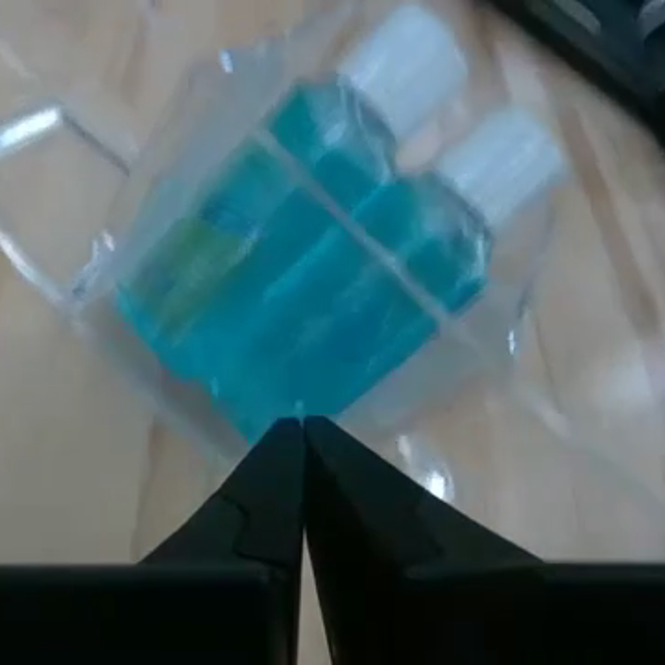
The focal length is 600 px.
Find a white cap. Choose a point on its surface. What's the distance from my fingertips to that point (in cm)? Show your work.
Where the fingertips would meet: at (306, 443), depth ≈ 11.0 cm
White cap: at (503, 169), depth ≈ 12.6 cm
Ahead = object depth − fingertip depth = 12.6 − 11.0 = 1.6 cm
Right of the fingertips ≈ 4.3 cm
Down from the fingertips ≈ -5.5 cm
Straight-line distance = √(ahead² + right² + down²) = √(1.6² + 4.3² + (-5.5)²) = 7.2 cm
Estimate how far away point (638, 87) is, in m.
0.543
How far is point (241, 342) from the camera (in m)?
0.137
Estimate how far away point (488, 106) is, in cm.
37.8
